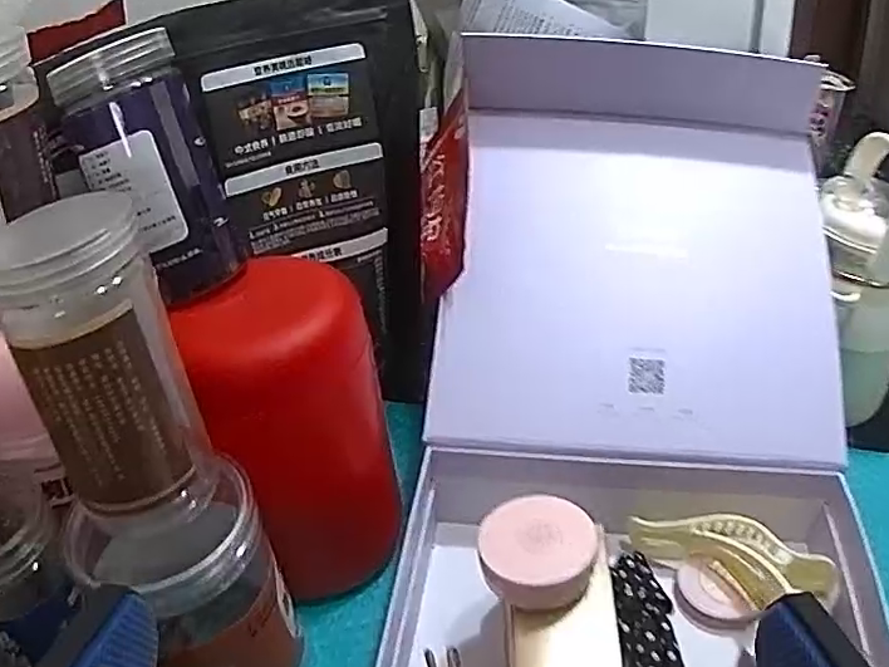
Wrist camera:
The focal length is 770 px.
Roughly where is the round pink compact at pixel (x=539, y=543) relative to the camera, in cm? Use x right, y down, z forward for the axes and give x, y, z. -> (3.8, 7.0, 31.4)
